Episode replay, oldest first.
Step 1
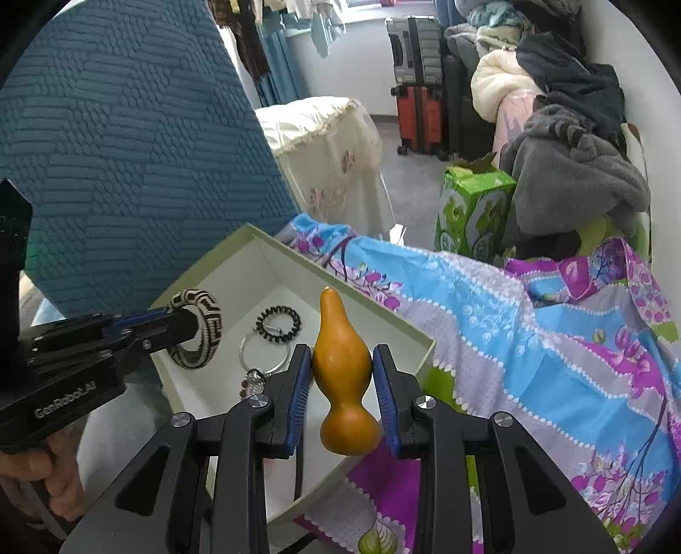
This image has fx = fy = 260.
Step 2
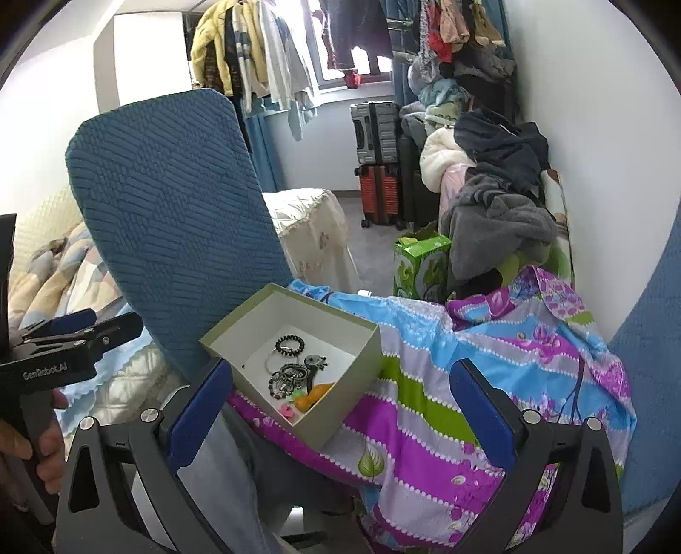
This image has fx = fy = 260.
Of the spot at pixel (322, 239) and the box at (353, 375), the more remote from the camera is the spot at pixel (322, 239).
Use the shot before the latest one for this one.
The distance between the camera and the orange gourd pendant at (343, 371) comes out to 10.9cm.
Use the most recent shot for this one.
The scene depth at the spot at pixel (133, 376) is 30.9cm.
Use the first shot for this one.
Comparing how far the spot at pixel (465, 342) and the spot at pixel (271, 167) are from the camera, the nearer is the spot at pixel (465, 342).
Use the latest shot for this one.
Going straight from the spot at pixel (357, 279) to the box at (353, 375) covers 74.0cm.
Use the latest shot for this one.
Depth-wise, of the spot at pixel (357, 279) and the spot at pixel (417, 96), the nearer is the spot at pixel (357, 279).
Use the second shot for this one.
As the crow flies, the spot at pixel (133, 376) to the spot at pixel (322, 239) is 67.2cm.
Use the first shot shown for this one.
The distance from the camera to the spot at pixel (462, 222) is 58.9cm.
